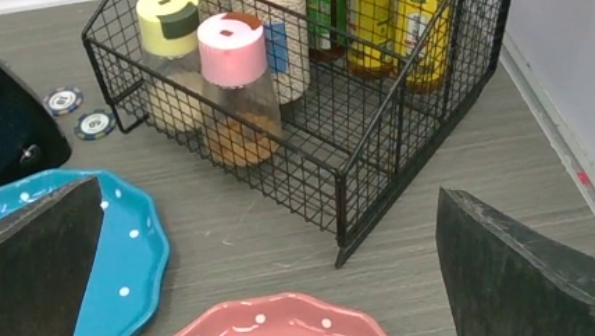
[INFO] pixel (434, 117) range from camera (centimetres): 50
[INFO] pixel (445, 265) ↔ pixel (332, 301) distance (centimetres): 30
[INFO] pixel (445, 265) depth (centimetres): 14
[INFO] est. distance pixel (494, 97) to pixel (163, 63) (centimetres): 30
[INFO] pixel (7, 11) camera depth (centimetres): 73
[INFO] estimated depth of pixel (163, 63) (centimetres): 45
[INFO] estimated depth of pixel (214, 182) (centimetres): 51
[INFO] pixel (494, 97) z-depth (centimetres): 56
